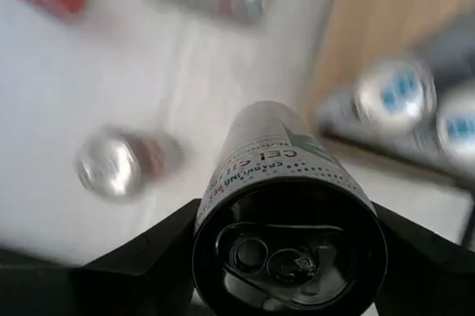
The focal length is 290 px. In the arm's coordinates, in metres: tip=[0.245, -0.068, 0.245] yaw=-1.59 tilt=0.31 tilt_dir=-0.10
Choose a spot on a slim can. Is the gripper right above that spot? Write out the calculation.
Slim can: pixel (289, 249)
Spot straight below the gripper: (272, 210)
Error right in the image ≈ 0.002 m
Error up in the image ≈ -0.004 m
Image right, in the arm's axes = (cos(yaw), sin(yaw)) = (cos(-1.59), sin(-1.59)) = (-0.019, -1.000)
Image up, in the arm's axes = (-sin(yaw), cos(yaw)) = (1.000, -0.019)
Move = error right × image right + error up × image up = 0.002 × (-0.019, -1.000) + (-0.004) × (1.000, -0.019) = (-0.004, -0.002) m
Goal = tip + move = (0.245, -0.068) + (-0.004, -0.002) = (0.241, -0.070) m
Length of the move = √((-0.004)² + (-0.002)²) = 0.004 m
Lined up (within 0.02 m)? 0.004 < 0.02, so yes
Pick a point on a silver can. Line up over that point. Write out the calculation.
Silver can: pixel (395, 89)
Spot straight below the gripper: (272, 210)
Error right in the image ≈ 0.089 m
Error up in the image ≈ 0.064 m
Image right, in the arm's axes = (cos(yaw), sin(yaw)) = (cos(-1.59), sin(-1.59)) = (-0.019, -1.000)
Image up, in the arm's axes = (-sin(yaw), cos(yaw)) = (1.000, -0.019)
Move = error right × image right + error up × image up = 0.089 × (-0.019, -1.000) + 0.064 × (1.000, -0.019) = (0.062, -0.090) m
Goal = tip + move = (0.245, -0.068) + (0.062, -0.090) = (0.307, -0.158) m
Length of the move = √(0.062² + (-0.090)²) = 0.109 m
Lined up to begin with (within 0.02 m)? 0.109 ≥ 0.02, so no
